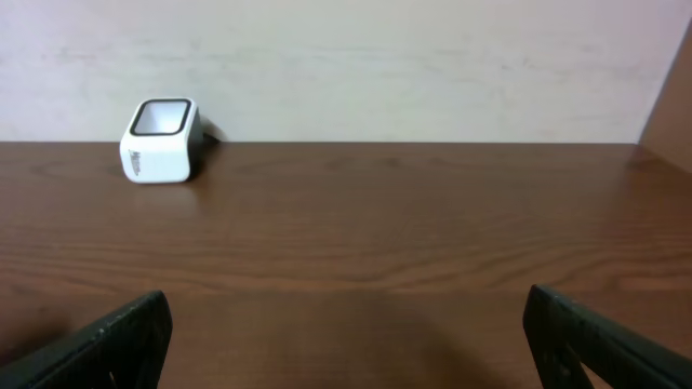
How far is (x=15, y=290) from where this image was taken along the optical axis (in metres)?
0.32

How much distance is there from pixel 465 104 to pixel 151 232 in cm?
48.6

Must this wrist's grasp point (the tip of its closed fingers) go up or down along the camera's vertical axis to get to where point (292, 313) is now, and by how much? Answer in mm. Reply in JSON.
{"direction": "down", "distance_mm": 66}

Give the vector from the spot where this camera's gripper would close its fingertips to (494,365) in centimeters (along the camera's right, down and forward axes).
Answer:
(11.1, 9.1, 15.9)

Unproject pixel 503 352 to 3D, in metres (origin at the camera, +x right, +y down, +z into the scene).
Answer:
(0.121, 0.120, 0.262)

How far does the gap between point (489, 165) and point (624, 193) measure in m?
0.17

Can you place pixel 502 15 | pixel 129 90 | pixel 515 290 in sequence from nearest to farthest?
pixel 515 290
pixel 502 15
pixel 129 90

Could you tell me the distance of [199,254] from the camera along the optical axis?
357mm

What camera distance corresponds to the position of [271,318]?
0.953 ft

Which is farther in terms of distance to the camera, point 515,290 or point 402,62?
point 402,62

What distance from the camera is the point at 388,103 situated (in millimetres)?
568

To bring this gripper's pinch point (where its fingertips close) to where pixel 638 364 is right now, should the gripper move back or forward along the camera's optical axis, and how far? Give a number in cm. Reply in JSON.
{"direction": "back", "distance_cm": 3.4}

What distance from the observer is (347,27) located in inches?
20.20

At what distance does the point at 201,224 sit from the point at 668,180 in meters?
0.63

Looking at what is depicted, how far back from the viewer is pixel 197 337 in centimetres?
27.4

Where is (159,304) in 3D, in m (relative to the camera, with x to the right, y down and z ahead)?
(-0.047, 0.028, 0.088)

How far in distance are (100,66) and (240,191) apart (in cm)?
32.3

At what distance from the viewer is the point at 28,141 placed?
23.85 inches

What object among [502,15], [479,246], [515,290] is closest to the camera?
[515,290]

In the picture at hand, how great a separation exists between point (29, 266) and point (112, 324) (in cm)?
37.4

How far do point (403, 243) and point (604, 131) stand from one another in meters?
0.46

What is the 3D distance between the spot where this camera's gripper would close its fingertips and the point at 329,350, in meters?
0.19

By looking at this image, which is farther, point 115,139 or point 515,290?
point 115,139

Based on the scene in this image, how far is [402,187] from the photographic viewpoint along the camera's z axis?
472 millimetres

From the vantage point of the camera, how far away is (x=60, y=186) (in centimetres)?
47.5

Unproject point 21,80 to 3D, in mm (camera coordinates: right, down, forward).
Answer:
(-513, -180, 555)
